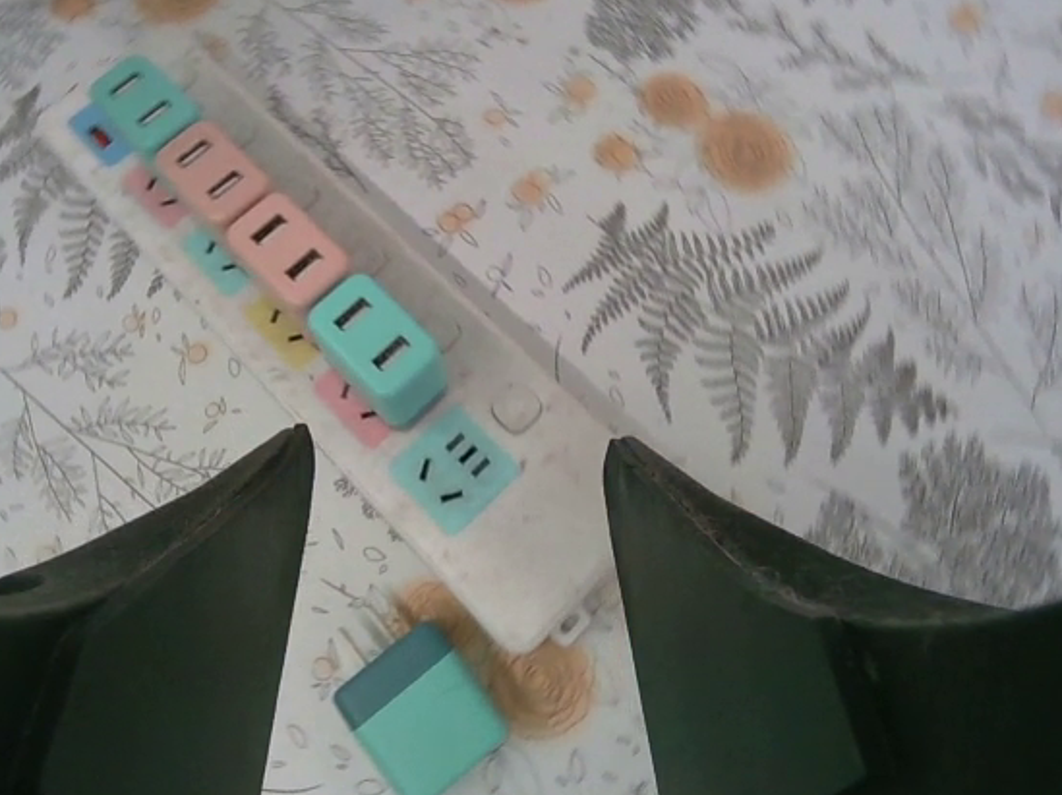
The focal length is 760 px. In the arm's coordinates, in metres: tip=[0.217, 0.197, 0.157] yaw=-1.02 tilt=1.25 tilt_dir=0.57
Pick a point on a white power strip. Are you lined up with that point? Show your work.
White power strip: pixel (525, 567)
Spot straight below the gripper: (479, 536)
Offset right in the image ≈ 0.015 m
Offset up in the image ≈ -0.009 m
Image right, in the arm's axes = (cos(yaw), sin(yaw)) = (cos(-1.02), sin(-1.02)) = (0.523, -0.852)
Image up, in the arm's axes = (-sin(yaw), cos(yaw)) = (0.852, 0.523)
Move = offset right × image right + offset up × image up = 0.015 × (0.523, -0.852) + (-0.009) × (0.852, 0.523) = (0.000, -0.017) m
Target = tip + move = (0.217, 0.197) + (0.000, -0.017) = (0.217, 0.180) m
Distance to move = √(0.000² + (-0.017)²) = 0.017 m
Lined up (within 0.02 m)? 0.017 < 0.02, so yes
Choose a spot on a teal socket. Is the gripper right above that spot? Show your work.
Teal socket: pixel (416, 708)
Spot straight below the gripper: (479, 536)
Offset right in the image ≈ -0.020 m
Offset up in the image ≈ -0.053 m
Image right, in the arm's axes = (cos(yaw), sin(yaw)) = (cos(-1.02), sin(-1.02)) = (0.523, -0.852)
Image up, in the arm's axes = (-sin(yaw), cos(yaw)) = (0.852, 0.523)
Move = offset right × image right + offset up × image up = -0.020 × (0.523, -0.852) + (-0.053) × (0.852, 0.523) = (-0.056, -0.011) m
Target = tip + move = (0.217, 0.197) + (-0.056, -0.011) = (0.161, 0.186) m
Distance to move = √((-0.056)² + (-0.011)²) = 0.057 m
Lined up (within 0.02 m)? 0.057 ≥ 0.02, so no
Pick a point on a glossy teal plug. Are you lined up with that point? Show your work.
Glossy teal plug: pixel (138, 95)
Spot straight below the gripper: (479, 536)
Offset right in the image ≈ -0.120 m
Offset up in the image ≈ 0.149 m
Image right, in the arm's axes = (cos(yaw), sin(yaw)) = (cos(-1.02), sin(-1.02)) = (0.523, -0.852)
Image up, in the arm's axes = (-sin(yaw), cos(yaw)) = (0.852, 0.523)
Move = offset right × image right + offset up × image up = -0.120 × (0.523, -0.852) + 0.149 × (0.852, 0.523) = (0.064, 0.180) m
Target = tip + move = (0.217, 0.197) + (0.064, 0.180) = (0.281, 0.377) m
Distance to move = √(0.064² + 0.180²) = 0.191 m
Lined up (within 0.02 m)? 0.191 ≥ 0.02, so no
